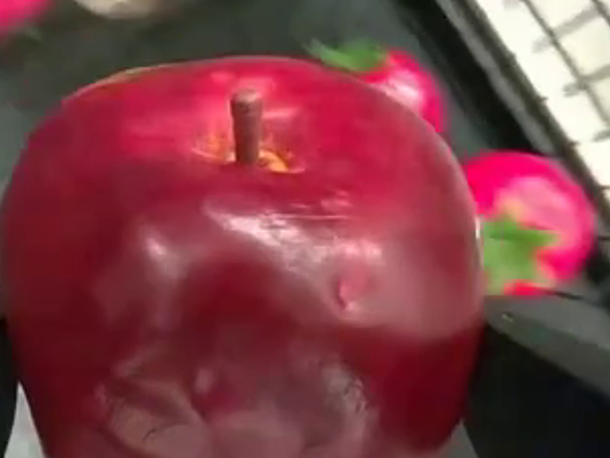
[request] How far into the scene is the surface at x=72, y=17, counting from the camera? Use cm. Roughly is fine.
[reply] about 34 cm
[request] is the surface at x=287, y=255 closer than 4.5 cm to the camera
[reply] no
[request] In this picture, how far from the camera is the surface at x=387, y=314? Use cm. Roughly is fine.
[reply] about 8 cm
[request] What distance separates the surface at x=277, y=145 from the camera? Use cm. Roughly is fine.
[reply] about 9 cm
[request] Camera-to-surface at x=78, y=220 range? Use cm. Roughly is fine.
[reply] about 8 cm
